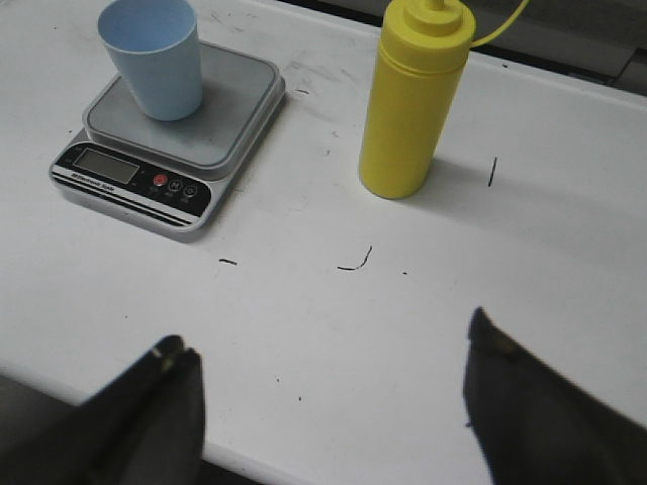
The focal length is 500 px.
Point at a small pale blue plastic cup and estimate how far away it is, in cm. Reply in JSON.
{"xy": [149, 35], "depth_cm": 41.6}
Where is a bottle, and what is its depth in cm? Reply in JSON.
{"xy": [428, 34], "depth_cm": 31.8}
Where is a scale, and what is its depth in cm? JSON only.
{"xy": [160, 176], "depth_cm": 43.0}
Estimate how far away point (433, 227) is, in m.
0.440
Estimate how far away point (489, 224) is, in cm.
44.5
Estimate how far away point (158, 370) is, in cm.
9.3
